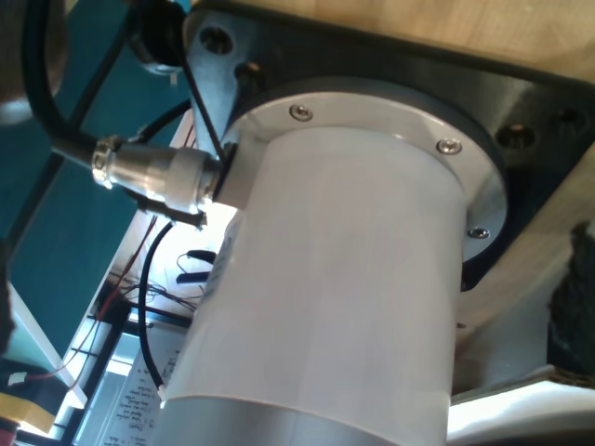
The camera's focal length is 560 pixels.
Operator: Camera distance of the black base plate?
Robot: Close to 201 millimeters.
Operator: Can I get the width of the metal connector at (174, 177)?
Robot: 20 millimeters or so.
Operator: i need the depth for the metal connector at (174, 177)
Robot: Depth: 218 millimeters.
